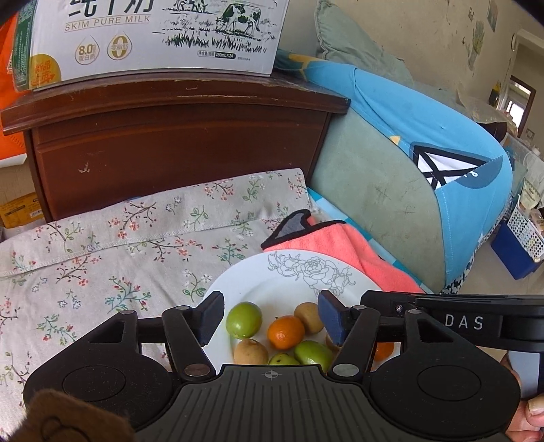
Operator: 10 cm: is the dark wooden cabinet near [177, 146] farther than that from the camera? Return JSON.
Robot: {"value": true}
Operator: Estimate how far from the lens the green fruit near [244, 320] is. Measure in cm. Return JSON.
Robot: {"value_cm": 19.3}
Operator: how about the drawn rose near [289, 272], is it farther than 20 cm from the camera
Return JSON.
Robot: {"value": true}
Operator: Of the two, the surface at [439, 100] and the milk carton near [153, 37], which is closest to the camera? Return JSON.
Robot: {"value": "milk carton near [153, 37]"}
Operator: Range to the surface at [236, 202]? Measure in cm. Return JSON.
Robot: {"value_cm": 33.5}
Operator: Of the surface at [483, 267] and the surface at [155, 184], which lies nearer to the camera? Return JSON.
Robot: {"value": "surface at [155, 184]"}
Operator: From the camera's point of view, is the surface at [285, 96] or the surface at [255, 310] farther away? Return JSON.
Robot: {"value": "surface at [285, 96]"}
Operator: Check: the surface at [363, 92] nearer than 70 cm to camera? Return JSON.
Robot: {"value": true}
